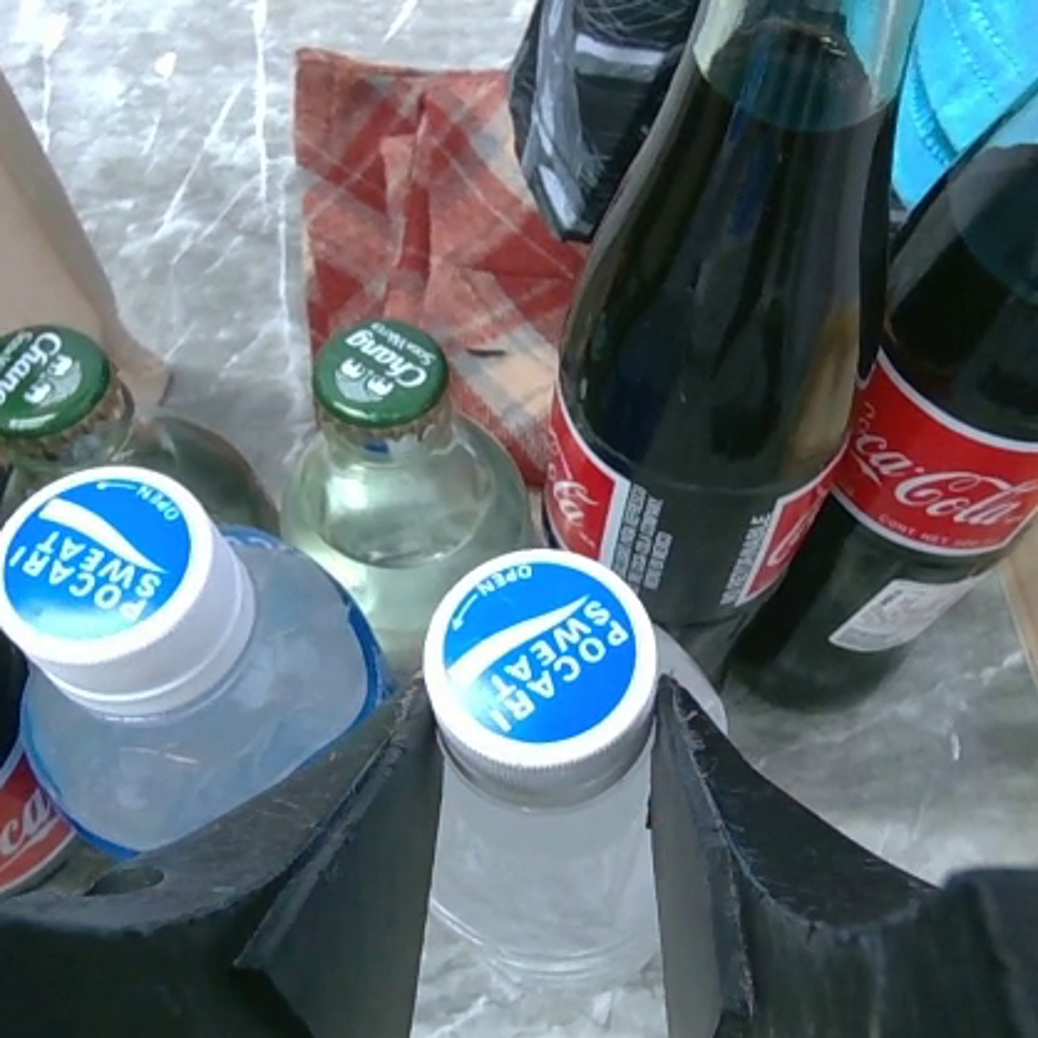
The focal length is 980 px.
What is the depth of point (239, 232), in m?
0.428
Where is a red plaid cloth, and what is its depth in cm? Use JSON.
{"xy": [420, 219], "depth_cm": 39.8}
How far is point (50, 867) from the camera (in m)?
0.202
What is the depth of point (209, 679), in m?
0.135
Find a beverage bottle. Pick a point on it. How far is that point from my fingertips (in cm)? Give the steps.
Where the fingertips would meet: at (545, 707), depth ≈ 14.9 cm
Beverage bottle: at (723, 319), depth ≈ 15.6 cm
Ahead = object depth − fingertip depth = 15.6 − 14.9 = 0.7 cm
Right of the fingertips ≈ 2.8 cm
Down from the fingertips ≈ -6.1 cm
Total distance = √(ahead² + right² + down²) = √(0.7² + 2.8² + (-6.1)²) = 6.7 cm
